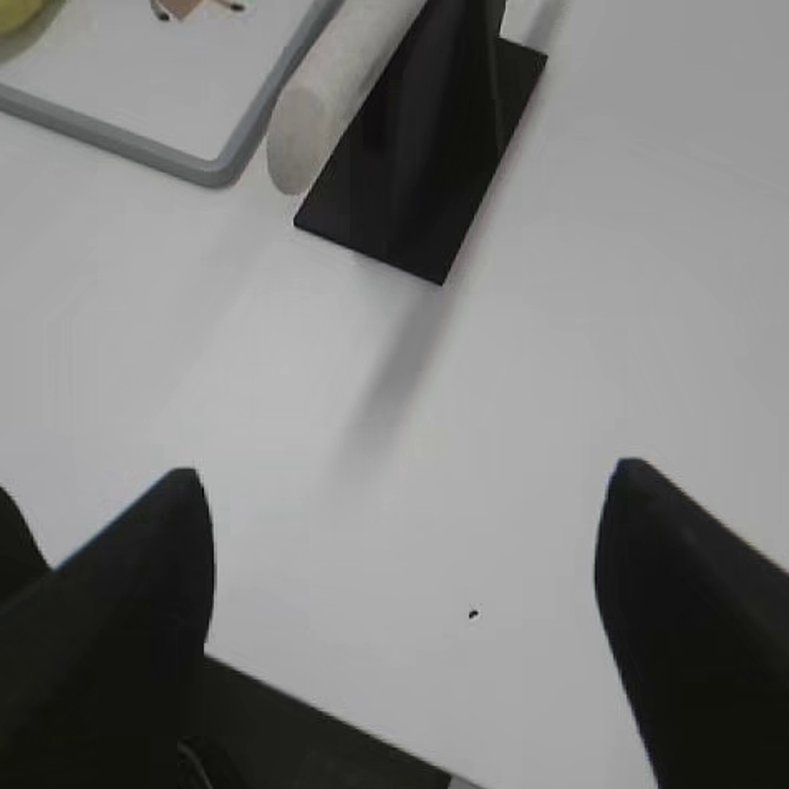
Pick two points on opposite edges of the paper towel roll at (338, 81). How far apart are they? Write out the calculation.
Real size ≈ 2.1 cm
Edge pixels: (304, 61), (366, 99)
Size in pixels = √((366 - 304)² + (99 - 61)²) = 73 px
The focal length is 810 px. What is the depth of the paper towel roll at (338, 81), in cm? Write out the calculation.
Distance from the camera = focal length · real size / size in pixels = 810 · 2.1 / 73 = 23.3 cm
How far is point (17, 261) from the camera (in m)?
0.37
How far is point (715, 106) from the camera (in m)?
0.44
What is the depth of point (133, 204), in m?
0.39
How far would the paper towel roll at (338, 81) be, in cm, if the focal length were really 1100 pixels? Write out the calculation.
Distance from the camera = focal length · real size / size in pixels = 1100 · 2.1 / 73 = 31.6 cm
